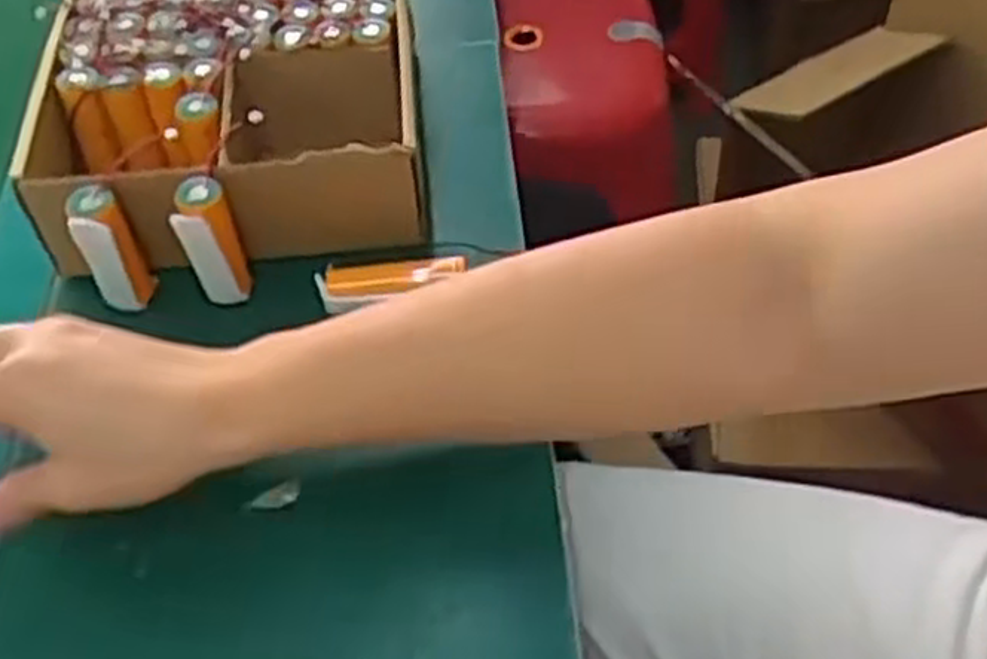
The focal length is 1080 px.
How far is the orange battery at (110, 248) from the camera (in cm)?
52.0
